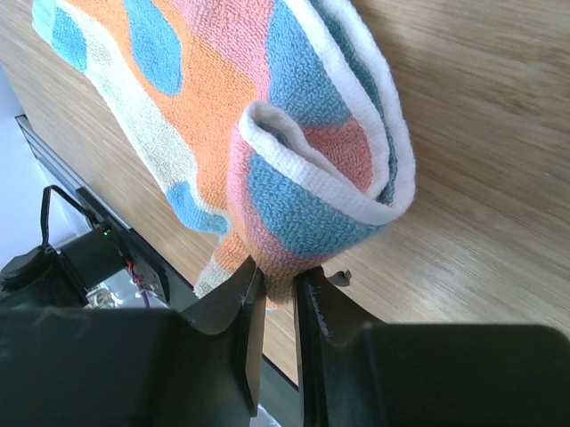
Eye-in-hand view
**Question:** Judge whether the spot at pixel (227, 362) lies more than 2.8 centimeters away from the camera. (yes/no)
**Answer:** Yes

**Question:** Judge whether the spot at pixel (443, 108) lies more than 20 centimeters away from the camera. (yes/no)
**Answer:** No

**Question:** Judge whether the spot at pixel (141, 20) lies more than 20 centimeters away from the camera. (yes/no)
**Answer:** No

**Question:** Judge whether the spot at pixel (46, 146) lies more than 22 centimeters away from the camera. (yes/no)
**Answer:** Yes

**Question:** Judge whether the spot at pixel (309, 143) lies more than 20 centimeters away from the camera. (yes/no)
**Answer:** No

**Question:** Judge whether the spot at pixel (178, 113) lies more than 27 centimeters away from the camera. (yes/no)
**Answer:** No

